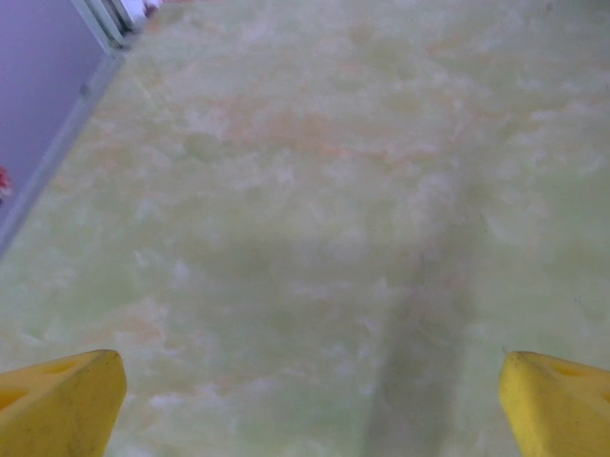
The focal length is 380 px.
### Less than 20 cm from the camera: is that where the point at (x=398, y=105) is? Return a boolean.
false

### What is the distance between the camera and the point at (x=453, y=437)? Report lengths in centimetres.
15.7

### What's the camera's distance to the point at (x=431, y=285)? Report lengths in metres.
0.193

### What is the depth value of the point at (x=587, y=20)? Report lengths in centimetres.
28.0

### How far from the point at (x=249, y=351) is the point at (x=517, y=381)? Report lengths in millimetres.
132

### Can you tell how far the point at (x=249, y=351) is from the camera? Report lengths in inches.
7.5

